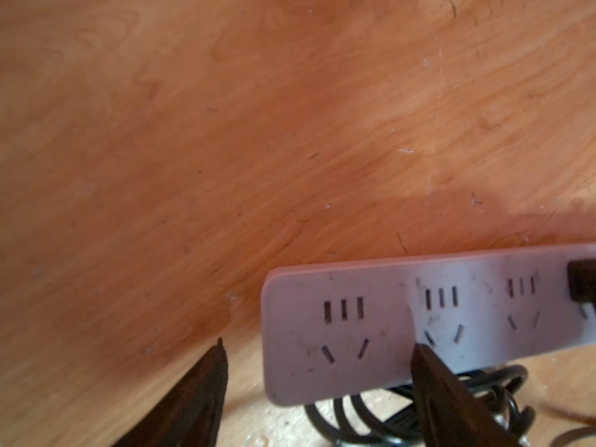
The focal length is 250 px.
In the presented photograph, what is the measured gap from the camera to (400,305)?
0.092 metres

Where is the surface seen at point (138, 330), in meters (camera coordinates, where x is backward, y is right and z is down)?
(-0.107, -0.064, 0.040)

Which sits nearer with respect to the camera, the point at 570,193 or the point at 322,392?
the point at 322,392

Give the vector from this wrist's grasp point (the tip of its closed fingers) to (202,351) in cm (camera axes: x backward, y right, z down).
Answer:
(-1.5, -4.8, 0.3)

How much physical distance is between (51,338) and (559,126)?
27.1 centimetres

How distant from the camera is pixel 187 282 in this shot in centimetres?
11.0

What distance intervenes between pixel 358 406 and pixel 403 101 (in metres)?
0.134

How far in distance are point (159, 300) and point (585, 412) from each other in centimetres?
25.0

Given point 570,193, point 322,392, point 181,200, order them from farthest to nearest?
1. point 570,193
2. point 181,200
3. point 322,392

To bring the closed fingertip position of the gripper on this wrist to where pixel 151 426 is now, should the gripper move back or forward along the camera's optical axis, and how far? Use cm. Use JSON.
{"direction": "back", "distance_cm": 3.1}

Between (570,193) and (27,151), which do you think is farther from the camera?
(570,193)

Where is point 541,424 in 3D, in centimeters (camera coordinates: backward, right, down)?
(-13.9, 14.3, 11.1)

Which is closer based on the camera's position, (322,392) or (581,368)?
(322,392)

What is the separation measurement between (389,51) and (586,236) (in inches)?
6.39

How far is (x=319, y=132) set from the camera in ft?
0.383

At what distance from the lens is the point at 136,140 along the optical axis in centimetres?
10.6

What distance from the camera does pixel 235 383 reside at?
113 mm

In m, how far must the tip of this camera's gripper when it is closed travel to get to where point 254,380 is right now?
0.036

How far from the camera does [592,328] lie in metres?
0.105

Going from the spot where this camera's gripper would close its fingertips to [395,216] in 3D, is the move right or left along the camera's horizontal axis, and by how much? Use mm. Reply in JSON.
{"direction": "right", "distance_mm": 42}

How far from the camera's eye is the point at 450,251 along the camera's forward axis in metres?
0.128

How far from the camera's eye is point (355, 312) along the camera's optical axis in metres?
0.090

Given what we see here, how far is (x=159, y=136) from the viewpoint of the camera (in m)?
0.107

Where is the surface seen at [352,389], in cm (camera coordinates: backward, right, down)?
(-8.9, 2.0, 5.5)

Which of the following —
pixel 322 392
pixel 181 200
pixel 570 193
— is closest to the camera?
pixel 322 392

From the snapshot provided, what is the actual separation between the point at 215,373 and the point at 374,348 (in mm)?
56

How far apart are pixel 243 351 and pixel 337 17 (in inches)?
5.98
